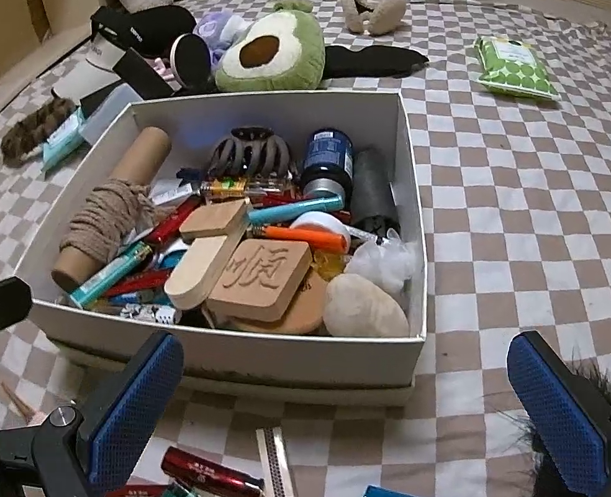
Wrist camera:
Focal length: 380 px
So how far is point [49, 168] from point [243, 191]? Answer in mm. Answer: Just about 401 mm.
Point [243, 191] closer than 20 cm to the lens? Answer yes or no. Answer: no
